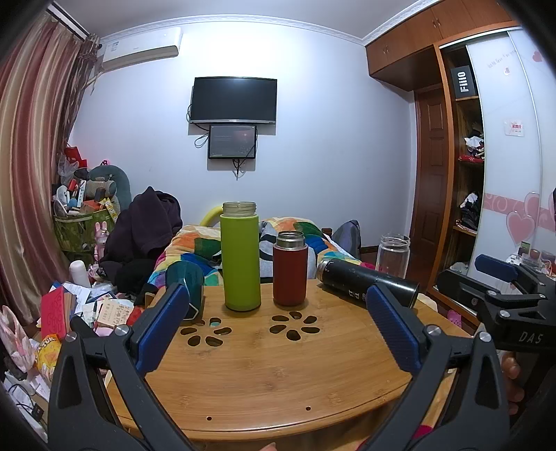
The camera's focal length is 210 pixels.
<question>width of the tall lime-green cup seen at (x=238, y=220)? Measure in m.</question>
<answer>0.060 metres</answer>
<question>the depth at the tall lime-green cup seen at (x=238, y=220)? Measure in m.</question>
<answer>0.319 metres</answer>
